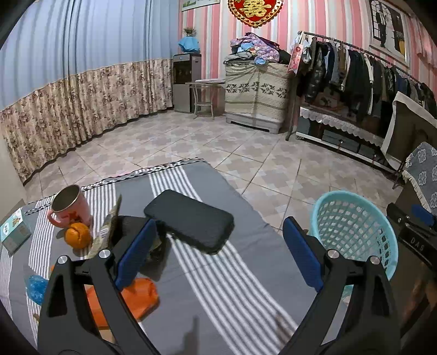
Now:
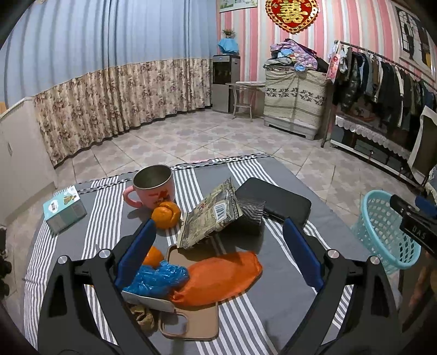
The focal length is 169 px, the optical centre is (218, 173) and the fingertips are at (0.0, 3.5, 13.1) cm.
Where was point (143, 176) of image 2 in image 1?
[60, 199]
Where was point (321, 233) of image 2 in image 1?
[244, 256]
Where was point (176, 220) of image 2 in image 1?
[85, 241]
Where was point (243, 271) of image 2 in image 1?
[135, 299]
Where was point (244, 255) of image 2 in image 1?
[139, 282]
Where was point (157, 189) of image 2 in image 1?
[65, 212]
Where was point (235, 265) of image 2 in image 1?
[127, 291]
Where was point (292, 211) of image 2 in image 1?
[204, 231]
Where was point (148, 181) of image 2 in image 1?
[63, 203]
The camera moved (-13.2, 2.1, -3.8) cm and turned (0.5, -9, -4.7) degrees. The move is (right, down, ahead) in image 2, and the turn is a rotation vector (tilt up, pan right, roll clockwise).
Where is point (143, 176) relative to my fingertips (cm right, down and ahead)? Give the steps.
In image 1: (60, 199)
Lens distortion: too large to triangulate
Depth ≈ 31.8 cm
Right of the camera ≈ -15.1 cm
Down from the camera ≈ 0.6 cm
From the fingertips = (right, down, depth) − fingertips = (-15.1, 0.6, 31.8) − (0.0, 3.5, 13.1) = (-15.1, -2.9, 18.7) cm
Is that point where the fingertips would close? no
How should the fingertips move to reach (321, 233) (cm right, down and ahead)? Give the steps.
In image 1: (244, 256)
Lens distortion: too large to triangulate
Depth ≈ 26.5 cm
Right of the camera ≈ 19.7 cm
Down from the camera ≈ 11.4 cm
From the fingertips = (right, down, depth) − fingertips = (19.7, 11.4, 26.5) − (0.0, 3.5, 13.1) = (19.7, 7.9, 13.4) cm
Is that point where the fingertips would close? no
